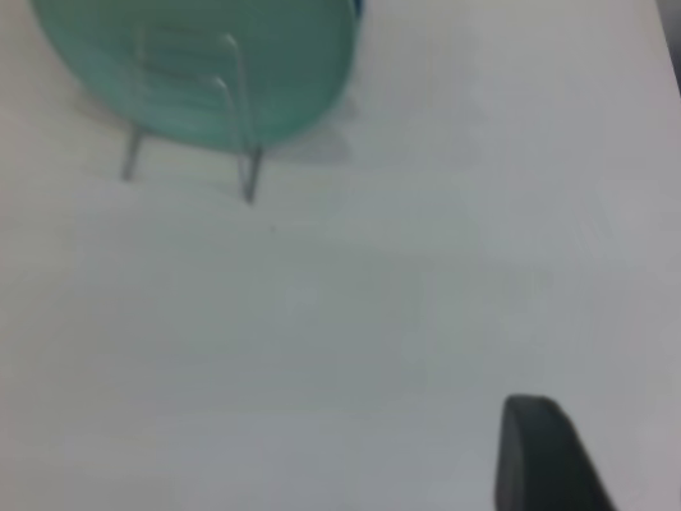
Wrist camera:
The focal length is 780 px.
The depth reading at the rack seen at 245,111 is 20.7 in.
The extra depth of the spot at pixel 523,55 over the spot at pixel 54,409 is 7.8 in.
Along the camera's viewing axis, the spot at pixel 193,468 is 16.8 in out.
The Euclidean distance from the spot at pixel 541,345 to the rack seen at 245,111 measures 9.7 in.
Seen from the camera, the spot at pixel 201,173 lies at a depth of 21.0 in.
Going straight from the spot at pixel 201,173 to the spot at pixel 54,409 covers 7.3 in.
